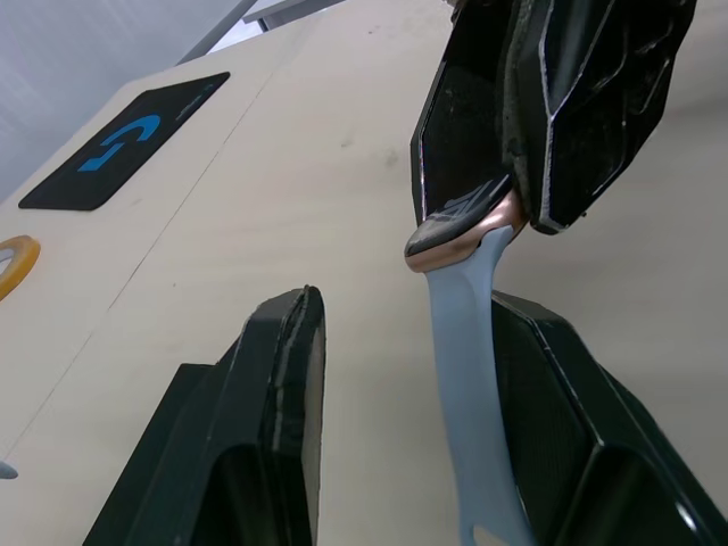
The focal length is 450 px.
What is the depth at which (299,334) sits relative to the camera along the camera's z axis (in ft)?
0.237

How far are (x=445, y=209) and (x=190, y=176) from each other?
1.205ft

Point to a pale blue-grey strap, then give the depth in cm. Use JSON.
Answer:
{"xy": [465, 375], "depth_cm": 8.0}

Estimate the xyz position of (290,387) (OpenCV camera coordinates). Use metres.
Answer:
(-0.010, 0.016, 0.062)

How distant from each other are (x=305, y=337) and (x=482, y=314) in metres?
0.031

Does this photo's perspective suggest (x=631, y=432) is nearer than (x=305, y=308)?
Yes

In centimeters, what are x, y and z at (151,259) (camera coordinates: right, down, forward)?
(-15.8, -1.1, 33.7)

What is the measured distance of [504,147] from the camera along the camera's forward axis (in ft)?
0.246

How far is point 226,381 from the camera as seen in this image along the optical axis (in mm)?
62

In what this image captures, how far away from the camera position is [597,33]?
6.8cm

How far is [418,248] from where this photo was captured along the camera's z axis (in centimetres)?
8.4

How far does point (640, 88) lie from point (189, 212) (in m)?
0.345

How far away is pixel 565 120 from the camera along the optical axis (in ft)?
0.224

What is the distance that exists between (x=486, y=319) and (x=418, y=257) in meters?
0.016

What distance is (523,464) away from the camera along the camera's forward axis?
0.235ft

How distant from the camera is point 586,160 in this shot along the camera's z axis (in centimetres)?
7.1

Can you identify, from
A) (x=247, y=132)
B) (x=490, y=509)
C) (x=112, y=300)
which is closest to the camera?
(x=490, y=509)

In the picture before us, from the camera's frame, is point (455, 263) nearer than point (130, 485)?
Yes
